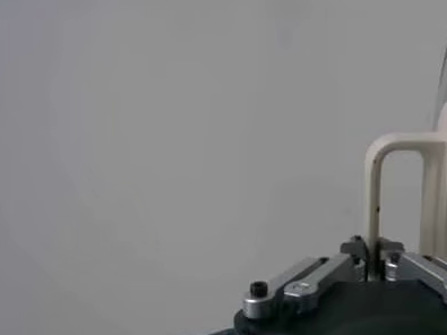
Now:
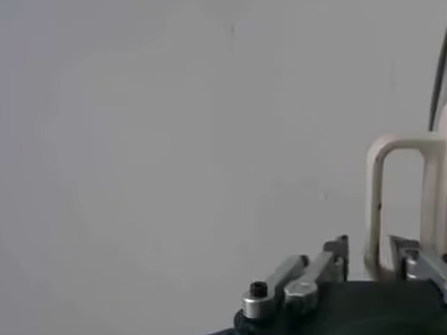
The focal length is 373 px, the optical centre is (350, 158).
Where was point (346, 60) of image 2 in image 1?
[385, 83]
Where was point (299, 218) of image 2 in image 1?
[312, 227]
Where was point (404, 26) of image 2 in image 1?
[444, 61]
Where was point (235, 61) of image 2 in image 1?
[278, 66]
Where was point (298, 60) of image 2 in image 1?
[339, 75]
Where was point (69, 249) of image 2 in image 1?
[73, 222]
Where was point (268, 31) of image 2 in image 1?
[316, 42]
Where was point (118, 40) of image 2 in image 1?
[167, 25]
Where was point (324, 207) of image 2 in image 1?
[338, 220]
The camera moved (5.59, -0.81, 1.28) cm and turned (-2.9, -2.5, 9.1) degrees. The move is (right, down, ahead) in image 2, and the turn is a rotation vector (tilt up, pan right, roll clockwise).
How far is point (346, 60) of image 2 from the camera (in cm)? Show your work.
In image 1: (385, 83)
Lens distortion: small
Corrected for the turn = (385, 83) rotated by (2.9, 2.5, -9.1) degrees = (388, 57)
Shift in x = 388 − 346 = 42 px
Pixels from centre = 388 − 350 = 38 px
Depth = (focal length × move right − pixels from centre × move ahead) / shift = (373 × 5.59 − 38 × 1.28) / 42 = (2085.07 − 48.64) / 42 = 2036.43 / 42 = 48.5 cm
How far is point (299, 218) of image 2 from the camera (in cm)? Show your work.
In image 1: (312, 227)
Lens distortion: small
Corrected for the turn = (312, 227) rotated by (2.9, 2.5, -9.1) degrees = (338, 211)
Shift in x = 338 − 299 = 39 px
Pixels from centre = 338 − 350 = -12 px
Depth = (focal length × move right − pixels from centre × move ahead) / shift = (373 × 5.59 − (-12) × 1.28) / 39 = (2085.07 − (-15.36)) / 39 = 2100.43 / 39 = 53.9 cm
